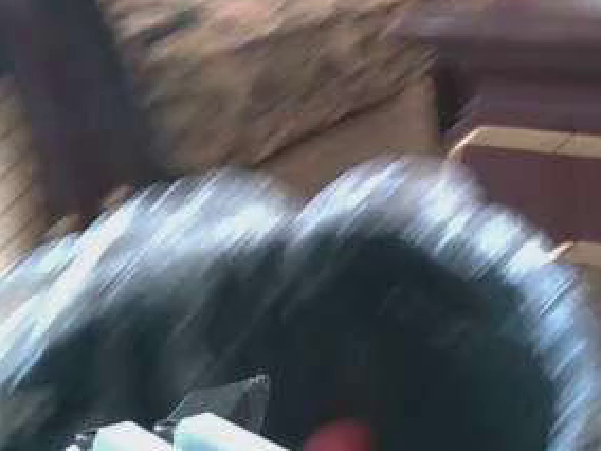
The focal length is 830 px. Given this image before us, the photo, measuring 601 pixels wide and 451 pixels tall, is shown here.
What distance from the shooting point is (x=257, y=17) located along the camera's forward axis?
42.60 inches

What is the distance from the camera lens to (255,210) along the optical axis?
0.353 m

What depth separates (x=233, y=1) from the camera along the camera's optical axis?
1160mm

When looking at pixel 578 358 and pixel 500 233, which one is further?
pixel 500 233

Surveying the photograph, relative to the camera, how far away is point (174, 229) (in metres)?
0.342

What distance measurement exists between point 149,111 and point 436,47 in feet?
1.499

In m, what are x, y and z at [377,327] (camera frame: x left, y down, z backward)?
(-0.032, 0.041, -0.337)

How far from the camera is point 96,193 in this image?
94.5 cm

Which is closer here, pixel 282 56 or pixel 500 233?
pixel 500 233

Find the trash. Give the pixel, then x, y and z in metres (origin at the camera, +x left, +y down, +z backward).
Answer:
(333, 439), at (-0.015, 0.093, -0.365)

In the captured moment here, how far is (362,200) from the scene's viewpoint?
0.329m

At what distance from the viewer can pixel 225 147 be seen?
3.386 feet

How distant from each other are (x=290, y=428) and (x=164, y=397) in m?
0.059

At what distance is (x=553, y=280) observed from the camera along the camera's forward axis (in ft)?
0.931

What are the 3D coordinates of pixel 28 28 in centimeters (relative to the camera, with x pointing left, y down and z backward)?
(26.4, -19.5, -85.6)

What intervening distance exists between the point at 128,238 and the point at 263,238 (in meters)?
0.052

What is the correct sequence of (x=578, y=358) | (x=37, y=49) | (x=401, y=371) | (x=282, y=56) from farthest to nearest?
1. (x=282, y=56)
2. (x=37, y=49)
3. (x=401, y=371)
4. (x=578, y=358)

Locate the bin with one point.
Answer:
(396, 301)

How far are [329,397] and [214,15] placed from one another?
2.658ft
